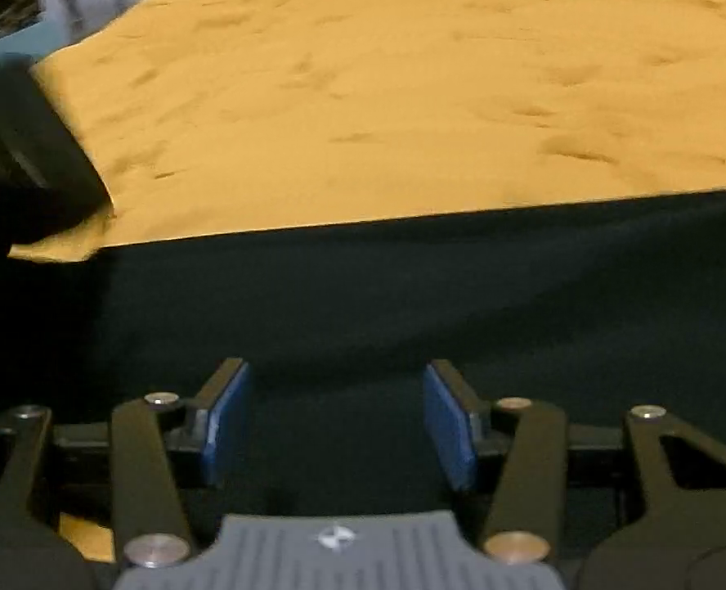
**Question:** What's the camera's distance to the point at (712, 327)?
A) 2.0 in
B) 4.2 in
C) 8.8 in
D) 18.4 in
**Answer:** C) 8.8 in

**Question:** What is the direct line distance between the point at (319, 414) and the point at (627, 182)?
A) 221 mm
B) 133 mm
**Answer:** A) 221 mm

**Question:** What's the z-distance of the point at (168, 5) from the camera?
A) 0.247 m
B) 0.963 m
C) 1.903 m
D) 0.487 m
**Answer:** B) 0.963 m

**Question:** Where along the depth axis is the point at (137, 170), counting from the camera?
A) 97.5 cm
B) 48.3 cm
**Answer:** B) 48.3 cm

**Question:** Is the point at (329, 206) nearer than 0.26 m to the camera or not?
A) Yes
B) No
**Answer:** B) No

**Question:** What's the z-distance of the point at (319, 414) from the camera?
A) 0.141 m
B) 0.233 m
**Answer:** B) 0.233 m

